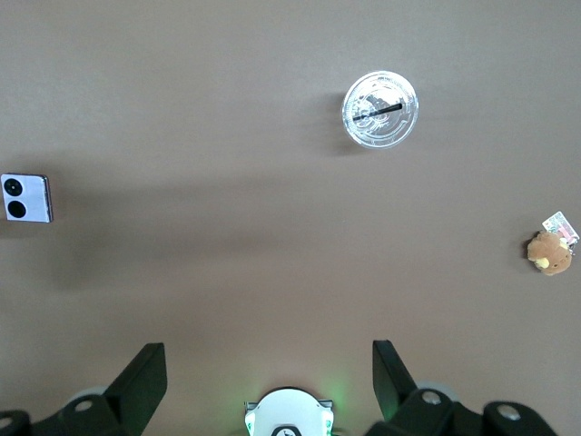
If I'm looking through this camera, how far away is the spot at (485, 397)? around 73.3 centimetres
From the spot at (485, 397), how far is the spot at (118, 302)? around 78.0 centimetres
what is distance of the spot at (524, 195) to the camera around 61.5 centimetres
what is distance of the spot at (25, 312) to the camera around 70.1 centimetres
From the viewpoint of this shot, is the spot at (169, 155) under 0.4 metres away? no
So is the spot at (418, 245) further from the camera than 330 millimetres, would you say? yes
